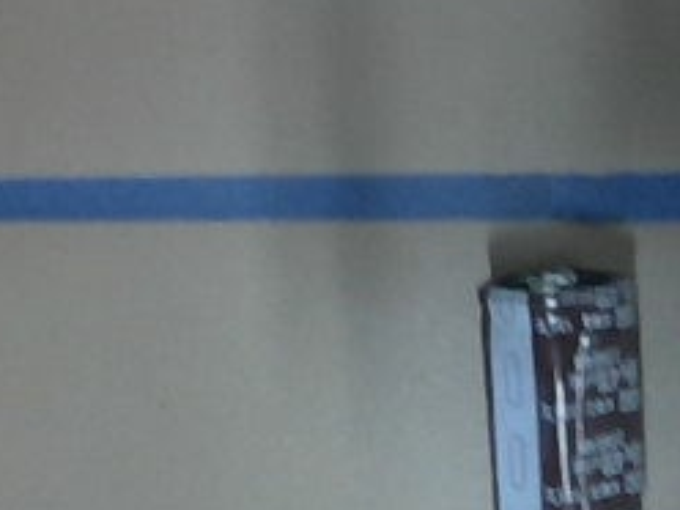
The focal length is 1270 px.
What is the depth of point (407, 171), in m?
0.269
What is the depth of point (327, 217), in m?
0.274
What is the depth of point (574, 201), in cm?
26.2
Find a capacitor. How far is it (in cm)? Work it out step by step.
Position in the image: (563, 412)
Edges: (489, 414), (643, 407)
Size in pixels = √((643 - 489)² + (414 - 407)²) = 154 px
Real size ≈ 3.0 cm
Depth = focal length × real size / size in pixels = 1270 × 3.0 / 154 = 24.7 cm
